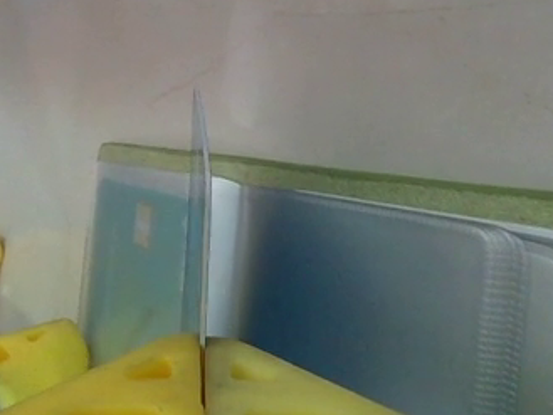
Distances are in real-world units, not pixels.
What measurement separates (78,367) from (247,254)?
6.6 cm

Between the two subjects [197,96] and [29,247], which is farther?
[29,247]

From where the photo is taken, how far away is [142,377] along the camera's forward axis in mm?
81

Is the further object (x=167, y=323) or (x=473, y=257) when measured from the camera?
(x=167, y=323)

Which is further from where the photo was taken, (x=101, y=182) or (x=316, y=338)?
(x=101, y=182)

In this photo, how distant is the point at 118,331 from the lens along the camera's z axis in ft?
0.64

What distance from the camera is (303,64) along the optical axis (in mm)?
145

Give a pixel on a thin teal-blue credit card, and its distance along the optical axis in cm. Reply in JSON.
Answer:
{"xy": [138, 267], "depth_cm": 18.6}

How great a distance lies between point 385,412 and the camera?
0.249 ft

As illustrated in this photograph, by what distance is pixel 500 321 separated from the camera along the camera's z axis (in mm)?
111

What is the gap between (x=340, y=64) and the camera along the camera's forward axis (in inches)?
5.42

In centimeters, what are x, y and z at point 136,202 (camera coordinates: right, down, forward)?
(-4.1, -0.1, 18.9)

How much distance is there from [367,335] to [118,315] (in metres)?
0.09

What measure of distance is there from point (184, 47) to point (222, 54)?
0.058 ft

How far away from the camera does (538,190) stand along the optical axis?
0.356ft

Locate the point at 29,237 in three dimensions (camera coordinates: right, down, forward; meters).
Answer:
(-0.096, 0.012, 0.249)

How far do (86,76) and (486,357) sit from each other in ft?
0.52

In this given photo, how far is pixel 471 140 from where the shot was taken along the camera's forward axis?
0.12m
